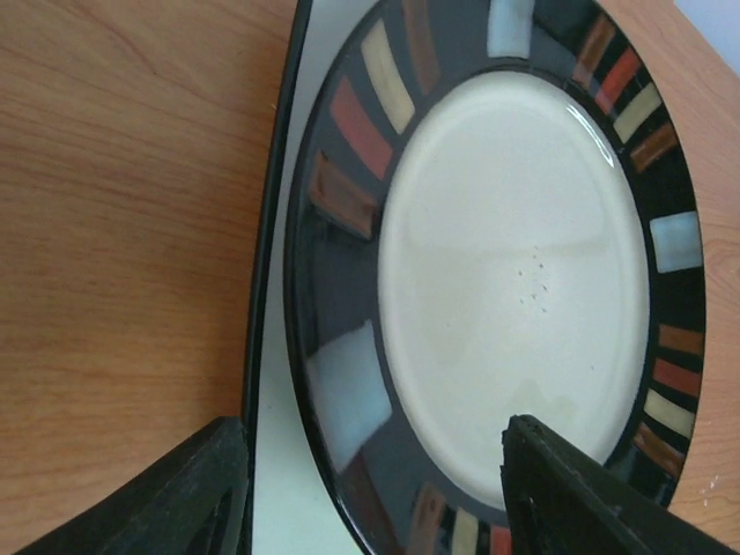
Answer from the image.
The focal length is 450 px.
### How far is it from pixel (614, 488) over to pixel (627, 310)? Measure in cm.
17 centimetres

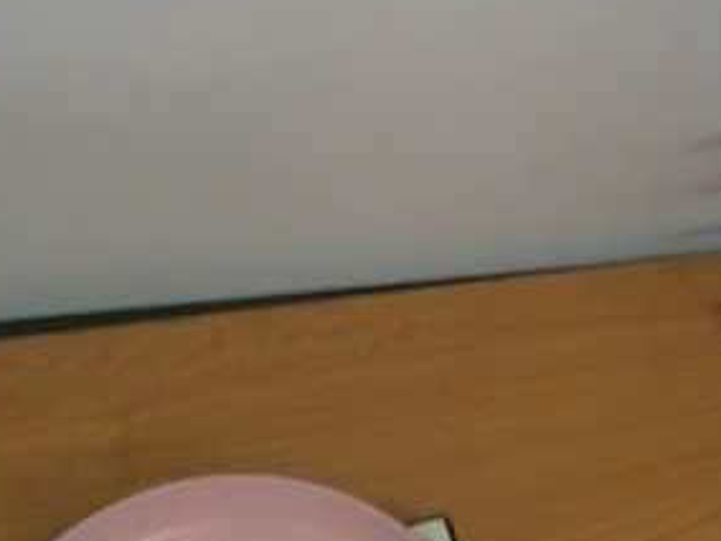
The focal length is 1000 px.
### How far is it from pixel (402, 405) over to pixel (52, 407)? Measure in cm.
18 centimetres

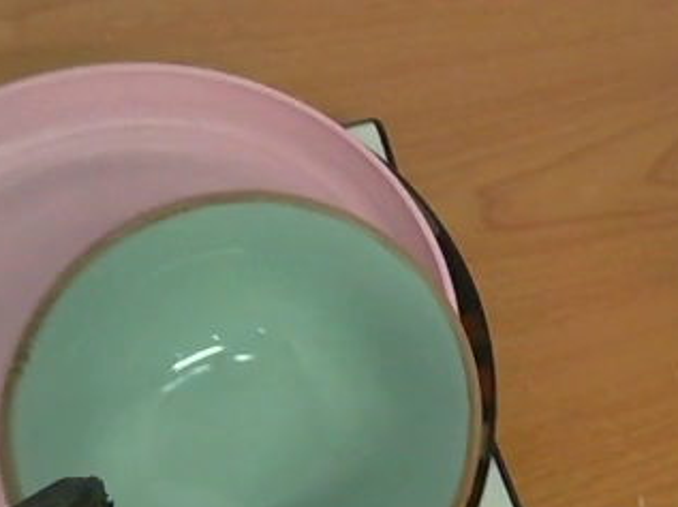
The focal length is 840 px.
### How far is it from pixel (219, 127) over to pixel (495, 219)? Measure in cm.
13 centimetres

